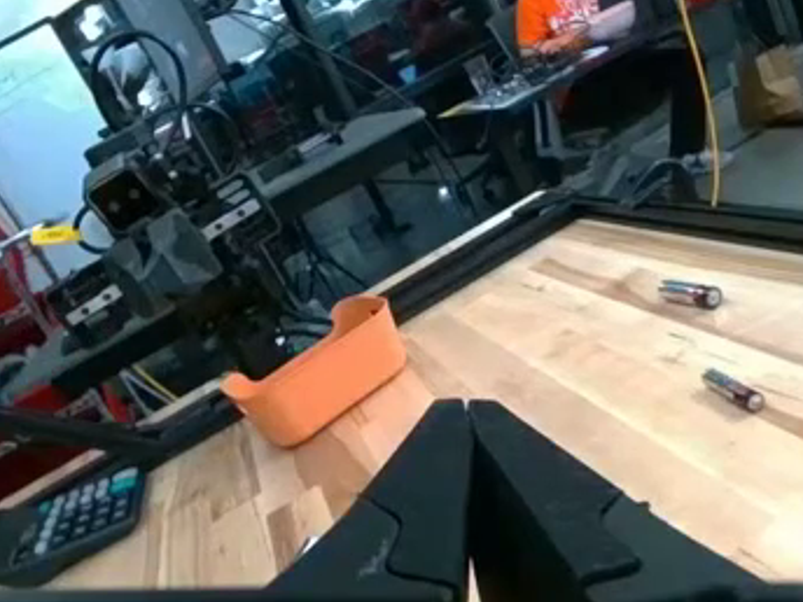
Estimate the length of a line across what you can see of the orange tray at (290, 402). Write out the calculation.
Physical size ≈ 14.4 cm
Edges: (250, 419), (394, 324)
Apparent size = √((394 − 250)² + (419 − 324)²) = 173 px
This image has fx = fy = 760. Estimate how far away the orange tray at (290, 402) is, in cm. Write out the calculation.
Depth = focal length × physical size / apparent size = 760 × 14.4 / 173 = 63.3 cm
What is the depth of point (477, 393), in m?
0.566
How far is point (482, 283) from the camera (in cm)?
77.8
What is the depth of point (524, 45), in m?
2.746
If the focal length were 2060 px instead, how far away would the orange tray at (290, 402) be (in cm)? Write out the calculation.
Depth = focal length × physical size / apparent size = 2060 × 14.4 / 173 = 171.5 cm
